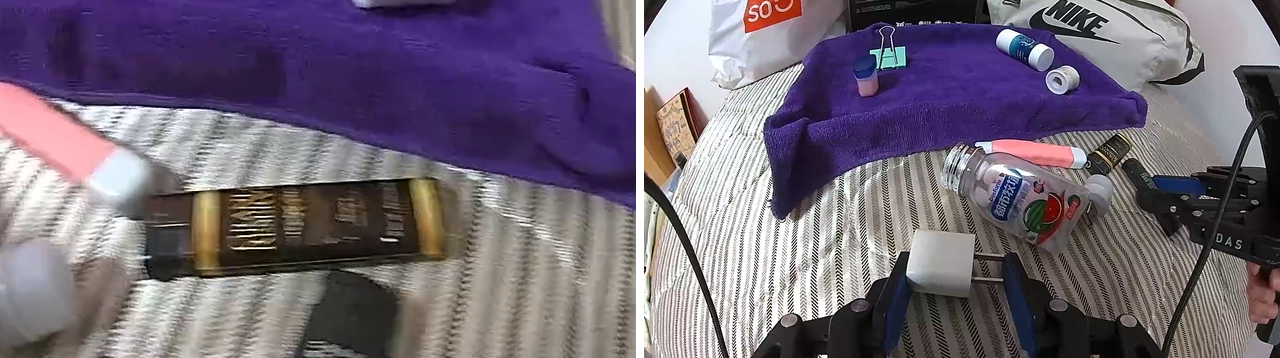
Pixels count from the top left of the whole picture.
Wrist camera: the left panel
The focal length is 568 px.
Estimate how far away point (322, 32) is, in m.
0.131
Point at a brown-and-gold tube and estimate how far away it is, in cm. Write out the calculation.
Location: (297, 228)
Edges: (142, 237), (448, 219)
Size in pixels = sqrt((448 - 142)**2 + (237 - 219)**2) = 307 px
True size ~ 7.7 cm
Distance from the camera = focal length * true size / size in pixels = 568 * 7.7 / 307 = 14.2 cm
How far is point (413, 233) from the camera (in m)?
0.139
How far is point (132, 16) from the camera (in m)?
0.136
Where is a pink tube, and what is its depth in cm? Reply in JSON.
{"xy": [57, 143], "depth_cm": 14.5}
